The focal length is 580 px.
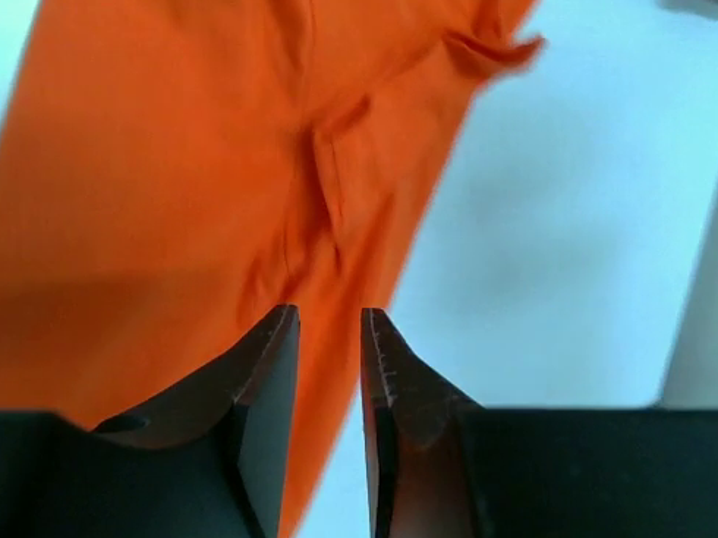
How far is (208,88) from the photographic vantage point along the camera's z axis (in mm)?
227

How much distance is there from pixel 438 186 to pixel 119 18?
7.38 inches

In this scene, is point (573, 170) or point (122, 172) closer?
point (122, 172)

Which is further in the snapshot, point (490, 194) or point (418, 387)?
point (490, 194)

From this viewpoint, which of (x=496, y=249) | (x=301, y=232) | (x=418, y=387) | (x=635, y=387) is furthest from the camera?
(x=635, y=387)

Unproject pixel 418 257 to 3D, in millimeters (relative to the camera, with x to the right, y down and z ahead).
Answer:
(34, -7, 336)

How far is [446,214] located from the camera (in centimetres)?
33.8

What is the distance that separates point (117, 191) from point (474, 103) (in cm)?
19.8

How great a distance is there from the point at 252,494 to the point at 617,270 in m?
0.486

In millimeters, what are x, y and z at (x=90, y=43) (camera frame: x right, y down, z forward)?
(-93, -78, 194)

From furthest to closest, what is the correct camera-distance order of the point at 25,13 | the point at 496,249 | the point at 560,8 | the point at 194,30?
the point at 496,249 > the point at 560,8 > the point at 194,30 > the point at 25,13

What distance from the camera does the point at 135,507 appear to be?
0.049 m

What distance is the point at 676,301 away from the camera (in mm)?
622

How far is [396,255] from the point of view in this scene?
324 millimetres

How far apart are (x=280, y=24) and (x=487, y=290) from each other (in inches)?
8.94

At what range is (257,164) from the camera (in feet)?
0.827

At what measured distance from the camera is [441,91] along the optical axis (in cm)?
30.4

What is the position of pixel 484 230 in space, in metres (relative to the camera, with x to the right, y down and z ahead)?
(0.079, -0.024, 0.366)

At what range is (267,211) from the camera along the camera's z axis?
0.865 feet

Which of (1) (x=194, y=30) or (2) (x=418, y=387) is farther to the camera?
(1) (x=194, y=30)

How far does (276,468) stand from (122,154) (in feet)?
0.499

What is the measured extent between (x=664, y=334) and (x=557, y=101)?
0.381 m

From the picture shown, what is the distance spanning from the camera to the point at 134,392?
0.253 m
